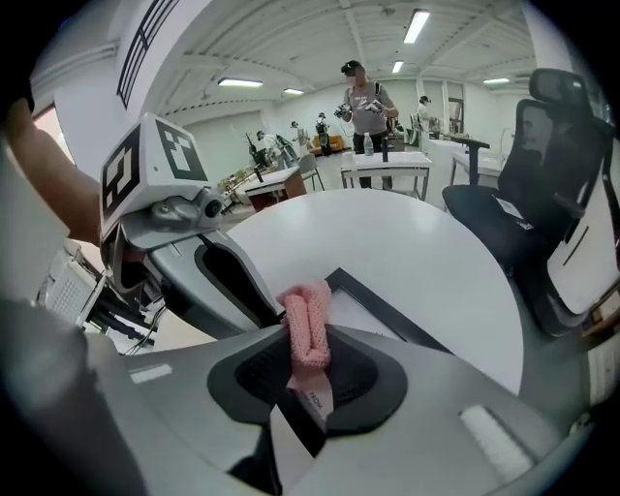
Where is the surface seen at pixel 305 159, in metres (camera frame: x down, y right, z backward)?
(-1.484, -0.062, -2.123)

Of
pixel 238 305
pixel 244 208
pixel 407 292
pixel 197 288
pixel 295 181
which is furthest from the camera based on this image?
pixel 244 208

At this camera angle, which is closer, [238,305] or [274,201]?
[238,305]

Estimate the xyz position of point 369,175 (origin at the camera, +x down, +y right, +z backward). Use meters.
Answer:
(-0.605, 0.477, -1.043)

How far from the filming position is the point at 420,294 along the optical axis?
0.376 feet

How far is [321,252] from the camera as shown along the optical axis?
0.190 meters

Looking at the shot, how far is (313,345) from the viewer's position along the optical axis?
8.7 centimetres

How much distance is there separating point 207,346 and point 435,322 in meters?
0.162

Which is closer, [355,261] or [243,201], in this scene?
[355,261]

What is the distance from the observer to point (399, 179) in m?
2.006

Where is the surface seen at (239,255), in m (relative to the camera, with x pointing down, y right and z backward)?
(0.004, -0.074, -0.148)

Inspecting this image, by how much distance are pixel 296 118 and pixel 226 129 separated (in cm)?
243.4

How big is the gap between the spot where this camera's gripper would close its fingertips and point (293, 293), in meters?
0.023

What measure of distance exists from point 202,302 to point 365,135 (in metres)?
1.310

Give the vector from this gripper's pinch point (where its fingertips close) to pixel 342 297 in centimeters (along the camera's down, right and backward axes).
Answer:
(-1.0, 3.8, -2.6)

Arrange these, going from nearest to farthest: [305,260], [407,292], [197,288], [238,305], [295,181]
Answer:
[197,288] < [238,305] < [407,292] < [305,260] < [295,181]

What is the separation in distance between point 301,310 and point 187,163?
0.474ft

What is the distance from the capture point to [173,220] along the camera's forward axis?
3.14 inches

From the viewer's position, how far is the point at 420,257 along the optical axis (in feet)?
0.460

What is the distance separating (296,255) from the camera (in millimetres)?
199

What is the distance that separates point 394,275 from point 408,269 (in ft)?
0.055

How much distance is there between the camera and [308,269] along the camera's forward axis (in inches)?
6.90

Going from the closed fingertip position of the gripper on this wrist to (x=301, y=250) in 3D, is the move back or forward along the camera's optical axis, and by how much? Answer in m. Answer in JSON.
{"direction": "forward", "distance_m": 0.096}

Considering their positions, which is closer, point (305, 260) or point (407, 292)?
point (407, 292)

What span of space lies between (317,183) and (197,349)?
3.281 m

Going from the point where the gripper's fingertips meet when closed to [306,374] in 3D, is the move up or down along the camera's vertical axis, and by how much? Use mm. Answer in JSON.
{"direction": "down", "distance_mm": 31}

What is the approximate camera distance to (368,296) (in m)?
0.127
